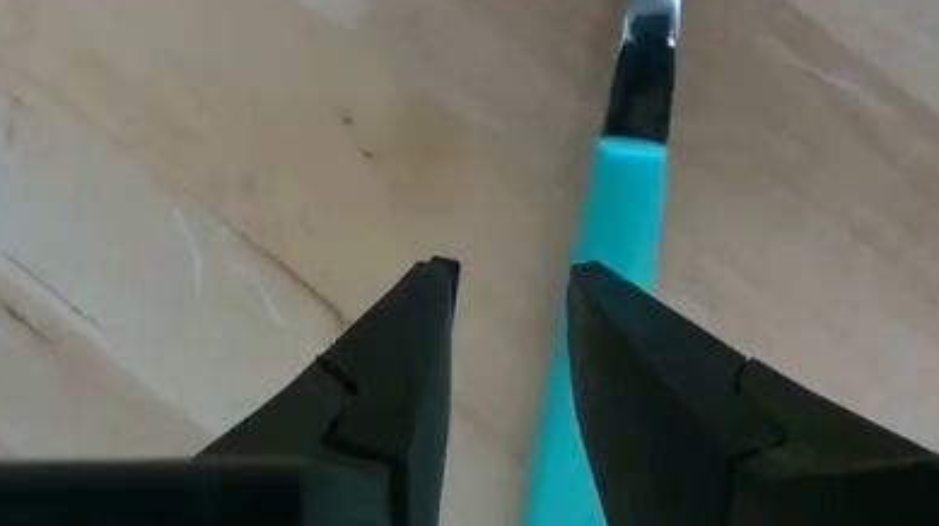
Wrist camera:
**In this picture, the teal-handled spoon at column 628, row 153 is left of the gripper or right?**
right

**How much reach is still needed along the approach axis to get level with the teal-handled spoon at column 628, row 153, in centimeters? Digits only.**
1.2

